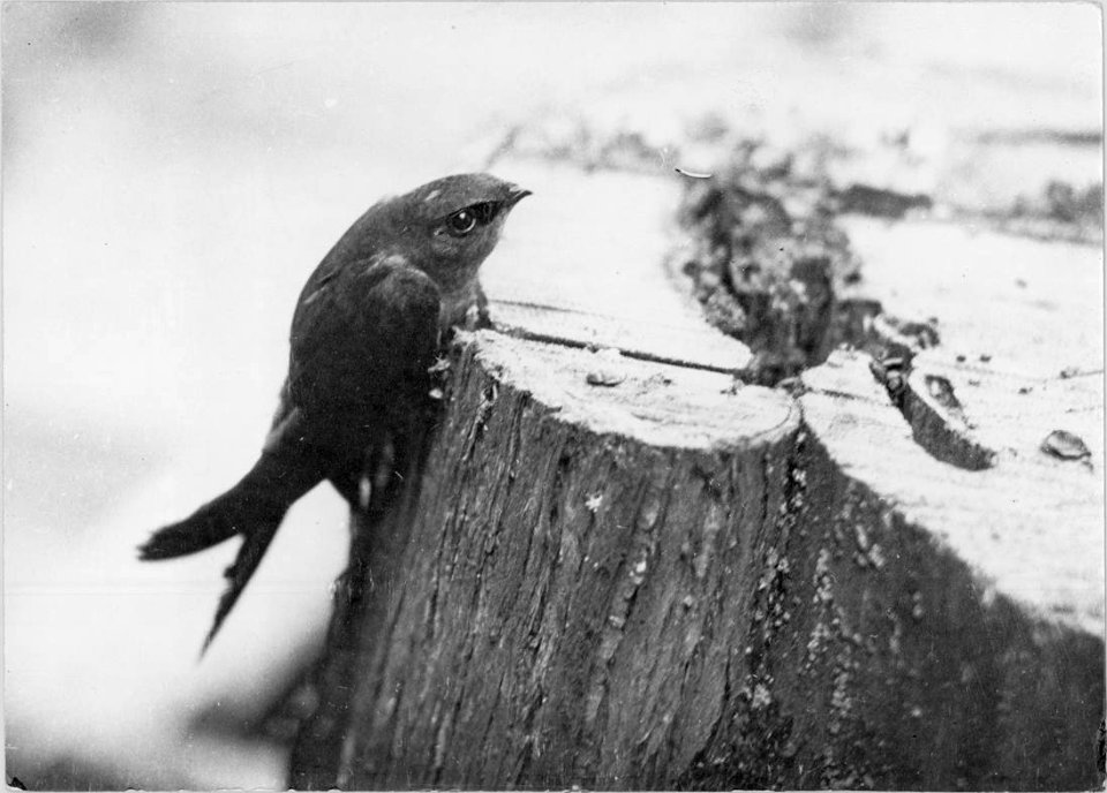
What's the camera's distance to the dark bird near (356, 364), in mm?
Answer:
342 mm
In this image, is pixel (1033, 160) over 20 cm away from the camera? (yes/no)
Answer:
Yes
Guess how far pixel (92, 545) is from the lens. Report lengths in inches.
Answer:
13.7 in
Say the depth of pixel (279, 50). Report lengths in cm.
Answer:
34.6 cm
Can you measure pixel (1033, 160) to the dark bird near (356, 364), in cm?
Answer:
19.0 cm
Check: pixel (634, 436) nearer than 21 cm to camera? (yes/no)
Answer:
No
